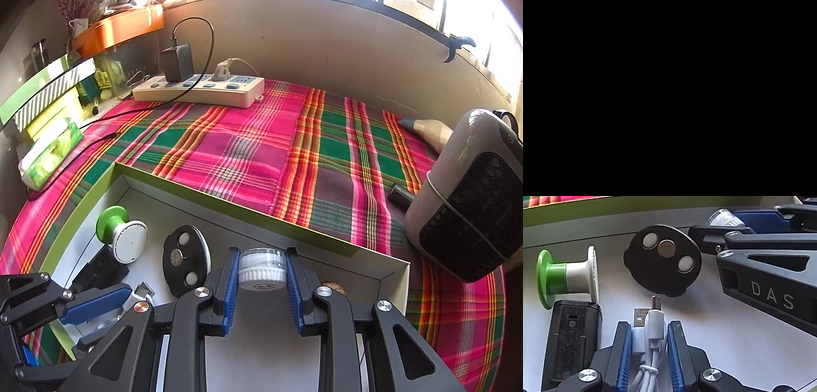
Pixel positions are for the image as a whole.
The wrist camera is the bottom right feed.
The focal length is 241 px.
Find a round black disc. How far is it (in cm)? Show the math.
Position in the image: (664, 266)
Edges: (630, 240), (695, 279)
Apparent span = √((695 − 630)² + (279 − 240)²) = 76 px
Physical span ≈ 4.6 cm
Distance = focal length × physical span / apparent span = 241 × 4.6 / 76 = 14.6 cm
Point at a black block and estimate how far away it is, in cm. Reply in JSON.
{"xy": [570, 346], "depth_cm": 10.0}
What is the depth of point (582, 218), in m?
0.15
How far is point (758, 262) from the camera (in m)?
0.08
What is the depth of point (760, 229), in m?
0.15
